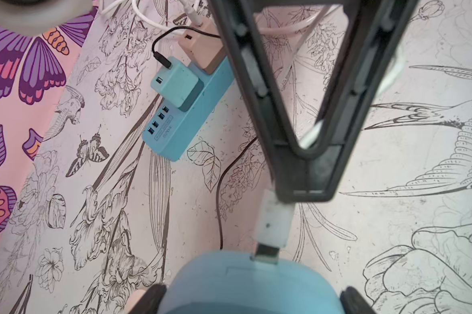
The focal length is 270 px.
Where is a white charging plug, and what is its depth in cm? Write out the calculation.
Pixel: (273, 221)
Edges: (269, 246), (280, 201)
Size in pixels = √((280 − 269)² + (246 − 201)²) = 46 px
True size ≈ 1.3 cm
Depth = focal length × true size / size in pixels = 270 × 1.3 / 46 = 7.6 cm
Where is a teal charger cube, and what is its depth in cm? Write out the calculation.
Pixel: (173, 86)
Edges: (165, 99), (189, 70)
Size in pixels = √((189 − 165)² + (99 − 70)²) = 38 px
True size ≈ 4.0 cm
Depth = focal length × true size / size in pixels = 270 × 4.0 / 38 = 28.4 cm
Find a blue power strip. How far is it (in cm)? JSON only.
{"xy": [181, 109], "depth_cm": 31.6}
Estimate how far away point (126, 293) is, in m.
0.31
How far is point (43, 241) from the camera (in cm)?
41.2
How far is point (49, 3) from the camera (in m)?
0.09
